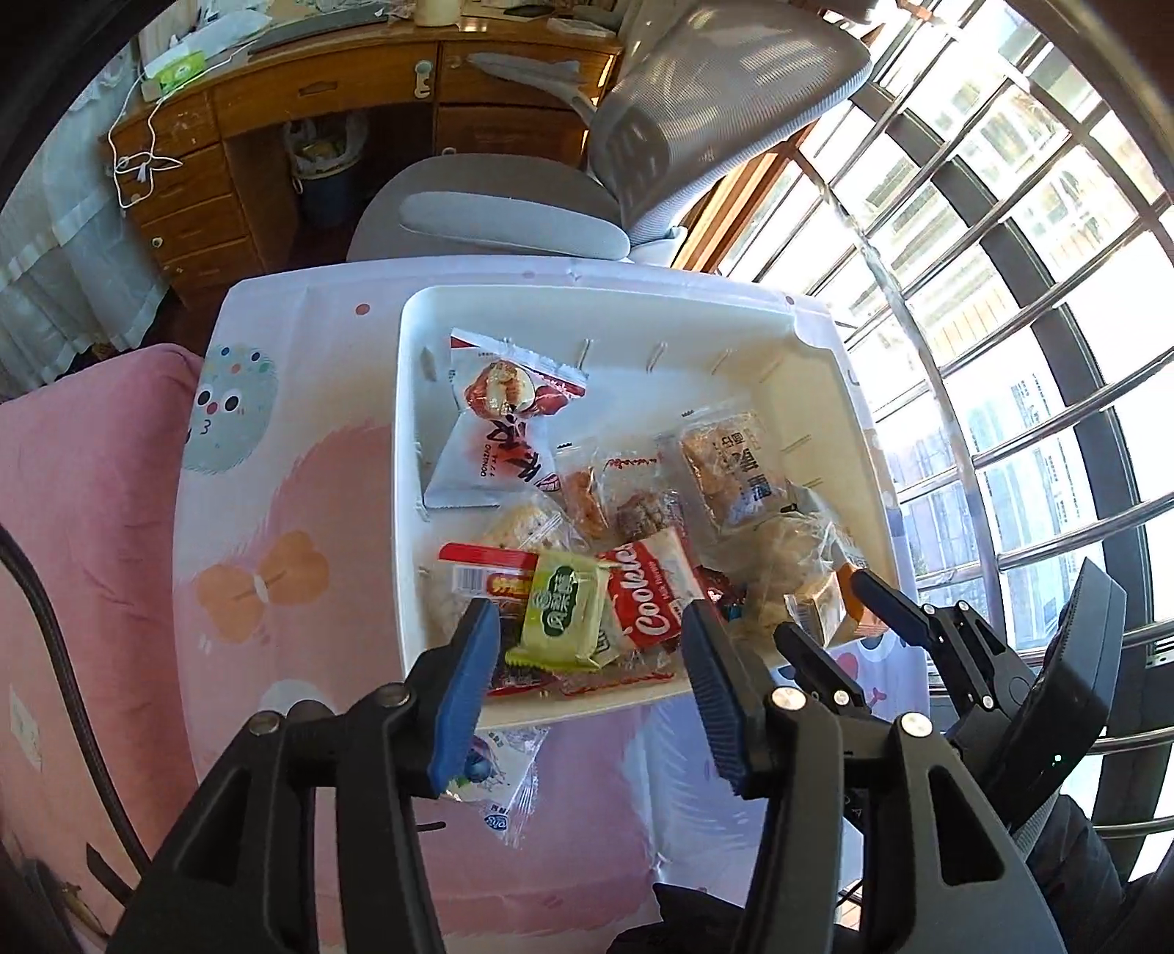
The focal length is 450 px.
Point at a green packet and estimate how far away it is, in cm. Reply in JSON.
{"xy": [569, 591], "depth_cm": 23.2}
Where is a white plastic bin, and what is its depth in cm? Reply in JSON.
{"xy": [662, 356], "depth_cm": 34.3}
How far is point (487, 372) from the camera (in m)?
0.256
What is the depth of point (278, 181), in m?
0.799
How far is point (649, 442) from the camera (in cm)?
32.5
